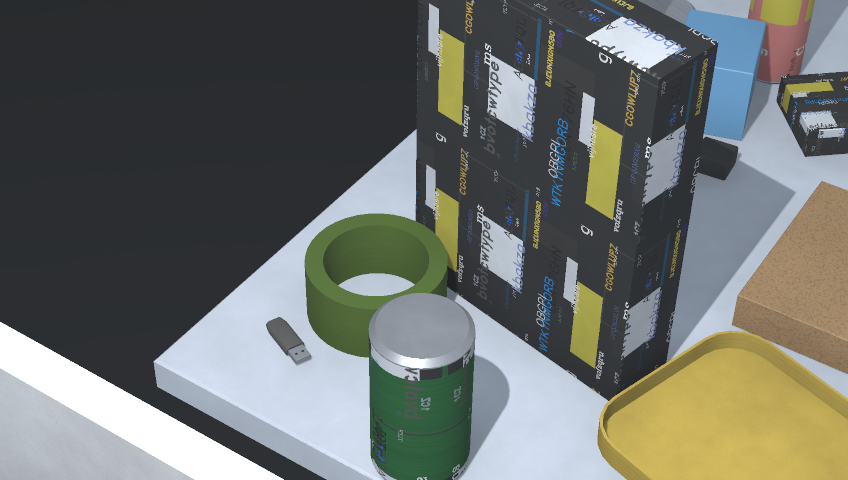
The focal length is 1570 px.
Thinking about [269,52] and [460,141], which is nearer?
[460,141]

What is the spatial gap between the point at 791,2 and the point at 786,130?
10.7 centimetres

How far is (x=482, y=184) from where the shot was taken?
1.075m

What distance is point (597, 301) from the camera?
1040 mm

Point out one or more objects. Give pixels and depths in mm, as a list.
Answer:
- can (421, 387): 954 mm
- charger (717, 158): 1260 mm

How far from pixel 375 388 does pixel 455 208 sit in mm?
184

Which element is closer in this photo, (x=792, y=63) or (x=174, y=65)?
(x=792, y=63)

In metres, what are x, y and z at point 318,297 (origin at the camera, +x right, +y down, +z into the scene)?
(-0.074, 0.040, 1.101)

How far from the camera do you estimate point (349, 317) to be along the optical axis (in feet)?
3.581

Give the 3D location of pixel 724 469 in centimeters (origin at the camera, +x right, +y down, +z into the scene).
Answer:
(19.9, 15.2, 103.6)

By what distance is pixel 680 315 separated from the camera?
115.0 cm

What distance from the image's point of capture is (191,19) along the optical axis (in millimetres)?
2619

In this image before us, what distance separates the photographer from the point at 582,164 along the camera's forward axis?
98.6 centimetres

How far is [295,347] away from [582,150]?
0.267 metres

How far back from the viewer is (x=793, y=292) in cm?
112.5

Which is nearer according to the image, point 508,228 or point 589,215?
point 589,215

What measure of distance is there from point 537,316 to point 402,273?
0.408ft

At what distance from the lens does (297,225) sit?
7.307 ft
